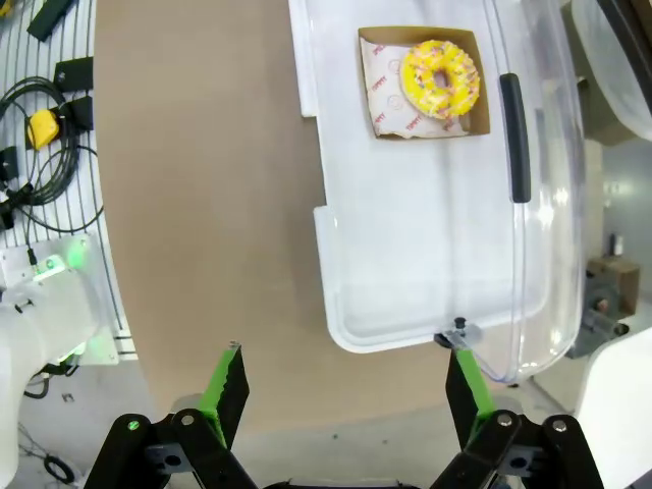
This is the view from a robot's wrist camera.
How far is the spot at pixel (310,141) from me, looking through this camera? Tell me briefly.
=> The range from the camera to the spot at pixel (310,141) is 404 mm.
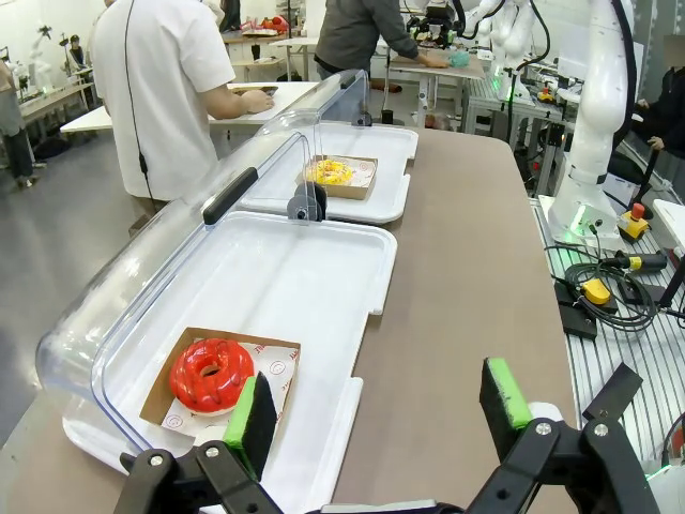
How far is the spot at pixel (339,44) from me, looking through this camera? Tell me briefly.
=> The range from the camera to the spot at pixel (339,44) is 1503 mm.
